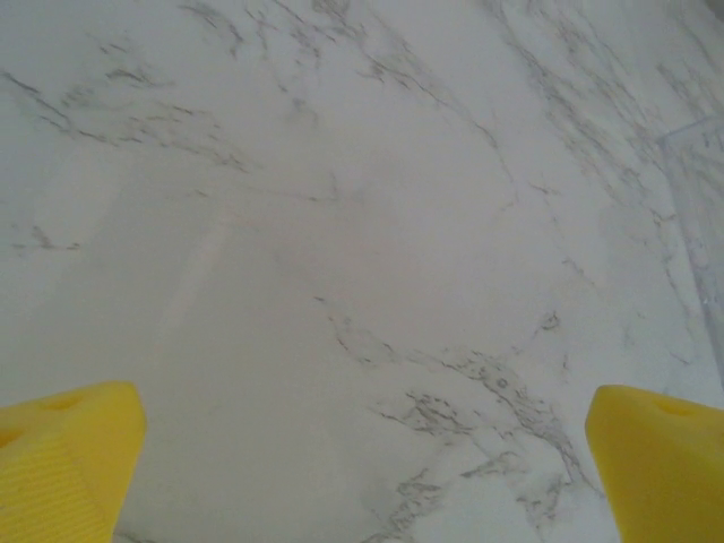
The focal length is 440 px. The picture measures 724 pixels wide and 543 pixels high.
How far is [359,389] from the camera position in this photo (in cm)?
15.2

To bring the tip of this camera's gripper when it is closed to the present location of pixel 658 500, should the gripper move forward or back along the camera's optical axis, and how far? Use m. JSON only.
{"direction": "back", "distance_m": 0.022}

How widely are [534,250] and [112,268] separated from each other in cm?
18.0

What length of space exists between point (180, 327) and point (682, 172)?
34.9 cm

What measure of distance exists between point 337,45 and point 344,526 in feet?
0.61

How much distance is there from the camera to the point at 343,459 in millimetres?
143

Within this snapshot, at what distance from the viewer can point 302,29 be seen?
0.18m

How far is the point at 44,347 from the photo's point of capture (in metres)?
0.11

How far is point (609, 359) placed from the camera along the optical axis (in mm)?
219

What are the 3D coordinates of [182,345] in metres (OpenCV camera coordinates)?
(-0.052, 0.022, 0.130)

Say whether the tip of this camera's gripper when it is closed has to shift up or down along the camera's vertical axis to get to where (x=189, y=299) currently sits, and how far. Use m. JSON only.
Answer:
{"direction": "up", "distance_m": 0.021}

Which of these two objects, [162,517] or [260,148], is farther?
[260,148]

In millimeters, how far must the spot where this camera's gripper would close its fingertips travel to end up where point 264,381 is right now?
53

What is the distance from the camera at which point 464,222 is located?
19.8cm

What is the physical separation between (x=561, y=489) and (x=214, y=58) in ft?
0.71

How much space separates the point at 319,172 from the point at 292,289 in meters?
0.05

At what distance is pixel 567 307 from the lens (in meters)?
0.21

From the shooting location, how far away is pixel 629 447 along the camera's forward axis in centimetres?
8.1

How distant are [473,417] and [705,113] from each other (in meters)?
0.36

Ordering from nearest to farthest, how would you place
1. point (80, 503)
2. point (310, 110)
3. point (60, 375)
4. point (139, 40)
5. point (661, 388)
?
point (80, 503), point (60, 375), point (139, 40), point (310, 110), point (661, 388)

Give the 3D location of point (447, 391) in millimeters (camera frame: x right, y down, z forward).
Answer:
(33, 47, 169)

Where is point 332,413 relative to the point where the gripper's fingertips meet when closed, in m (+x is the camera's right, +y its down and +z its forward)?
(-0.010, 0.018, 0.050)

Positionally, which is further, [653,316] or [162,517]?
[653,316]

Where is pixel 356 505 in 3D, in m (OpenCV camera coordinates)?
(-0.001, 0.075, 0.141)

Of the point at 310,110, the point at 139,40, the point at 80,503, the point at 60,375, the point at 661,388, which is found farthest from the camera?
the point at 661,388

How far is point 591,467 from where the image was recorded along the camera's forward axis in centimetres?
19.3

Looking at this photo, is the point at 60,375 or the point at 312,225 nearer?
the point at 60,375
